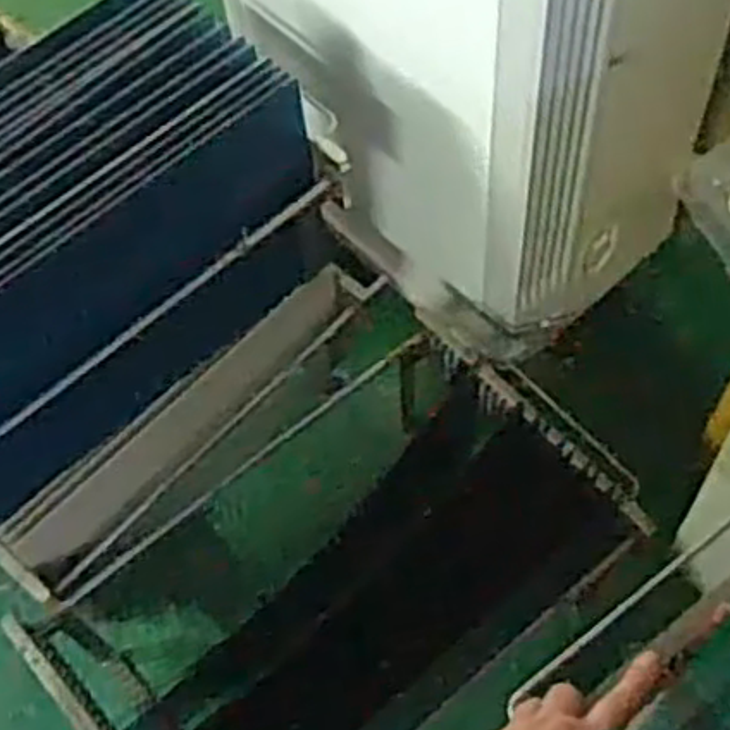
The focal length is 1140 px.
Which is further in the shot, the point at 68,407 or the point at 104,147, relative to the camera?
the point at 68,407

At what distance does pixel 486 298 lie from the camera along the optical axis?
62.18 inches

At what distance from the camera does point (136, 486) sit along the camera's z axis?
4.851 ft

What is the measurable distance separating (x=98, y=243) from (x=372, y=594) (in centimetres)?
71.4

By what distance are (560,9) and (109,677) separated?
40.18 inches

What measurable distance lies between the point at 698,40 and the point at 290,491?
2.742 feet

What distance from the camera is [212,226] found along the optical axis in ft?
4.170

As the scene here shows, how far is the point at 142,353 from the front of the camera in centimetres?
149.1

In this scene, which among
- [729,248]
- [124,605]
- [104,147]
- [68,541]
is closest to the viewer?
[729,248]

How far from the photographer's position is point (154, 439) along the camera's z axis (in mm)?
1490

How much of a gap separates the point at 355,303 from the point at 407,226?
0.147 meters

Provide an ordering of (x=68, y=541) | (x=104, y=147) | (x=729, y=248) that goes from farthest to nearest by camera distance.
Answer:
(x=68, y=541) → (x=104, y=147) → (x=729, y=248)

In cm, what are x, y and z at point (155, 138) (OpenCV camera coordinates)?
(-22.8, -24.7, 124.7)

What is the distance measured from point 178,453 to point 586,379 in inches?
26.25

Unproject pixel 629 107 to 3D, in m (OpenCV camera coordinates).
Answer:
(0.363, -0.354, 1.557)

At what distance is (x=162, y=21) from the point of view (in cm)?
125.4

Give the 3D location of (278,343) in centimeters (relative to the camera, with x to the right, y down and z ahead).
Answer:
(-11.8, -2.9, 155.6)

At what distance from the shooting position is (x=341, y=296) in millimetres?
1588

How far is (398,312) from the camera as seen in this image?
64.49 inches

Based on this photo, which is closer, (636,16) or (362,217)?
(636,16)

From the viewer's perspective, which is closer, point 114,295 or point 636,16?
point 114,295

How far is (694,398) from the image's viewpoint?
66.82 inches

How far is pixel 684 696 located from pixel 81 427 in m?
0.819
